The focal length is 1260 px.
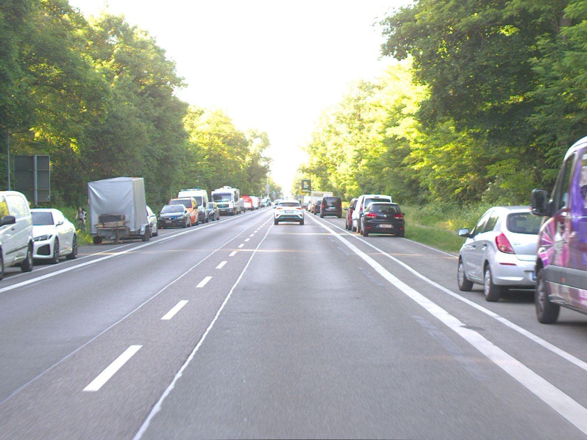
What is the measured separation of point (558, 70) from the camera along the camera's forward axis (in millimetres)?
42101

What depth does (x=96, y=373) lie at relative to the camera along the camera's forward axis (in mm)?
10922

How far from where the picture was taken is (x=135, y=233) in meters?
48.4

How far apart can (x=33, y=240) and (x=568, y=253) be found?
16055 millimetres

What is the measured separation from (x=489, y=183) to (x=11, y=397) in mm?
63664

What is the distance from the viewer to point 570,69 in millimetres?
41228

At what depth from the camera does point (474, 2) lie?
149 ft

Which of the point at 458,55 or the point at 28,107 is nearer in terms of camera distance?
the point at 458,55

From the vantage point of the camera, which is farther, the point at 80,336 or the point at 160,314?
the point at 160,314

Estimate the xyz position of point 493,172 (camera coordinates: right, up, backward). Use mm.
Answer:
(11403, 2715, -71449)

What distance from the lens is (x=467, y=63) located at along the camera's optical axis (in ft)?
149

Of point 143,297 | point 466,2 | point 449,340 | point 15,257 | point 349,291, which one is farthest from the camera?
point 466,2

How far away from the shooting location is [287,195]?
75628mm

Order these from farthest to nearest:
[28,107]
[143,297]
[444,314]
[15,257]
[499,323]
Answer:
[28,107], [15,257], [143,297], [444,314], [499,323]

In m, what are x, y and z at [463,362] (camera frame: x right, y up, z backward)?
(1.61, -1.34, -11.85)

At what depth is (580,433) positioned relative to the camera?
8.34 m

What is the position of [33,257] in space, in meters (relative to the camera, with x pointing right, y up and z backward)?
(-5.85, -0.84, -28.35)

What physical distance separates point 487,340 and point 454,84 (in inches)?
1341

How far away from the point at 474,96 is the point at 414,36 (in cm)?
337

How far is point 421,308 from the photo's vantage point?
17.8 m

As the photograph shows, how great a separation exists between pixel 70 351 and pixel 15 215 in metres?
14.9

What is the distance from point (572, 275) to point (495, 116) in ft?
111
